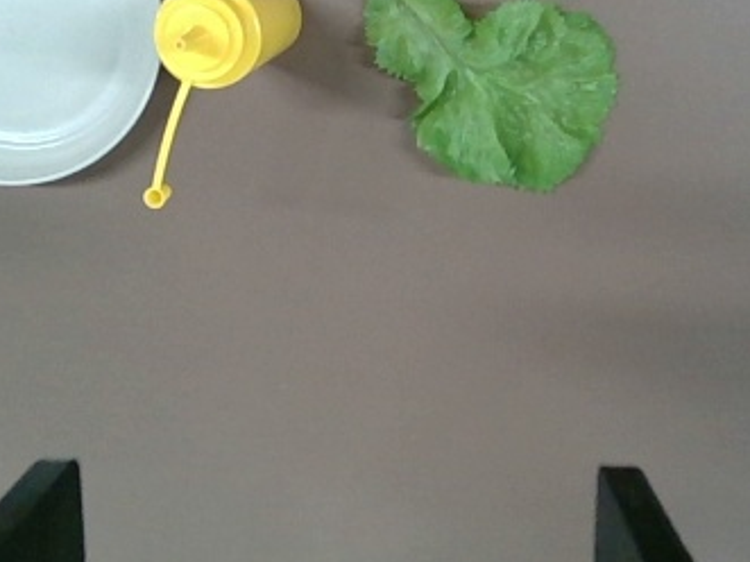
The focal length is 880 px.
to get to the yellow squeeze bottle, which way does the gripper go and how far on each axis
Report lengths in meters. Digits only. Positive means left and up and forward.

[+0.06, +0.09, +0.22]

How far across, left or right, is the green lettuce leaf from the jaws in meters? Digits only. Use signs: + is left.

-0.08

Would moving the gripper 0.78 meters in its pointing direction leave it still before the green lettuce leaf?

No

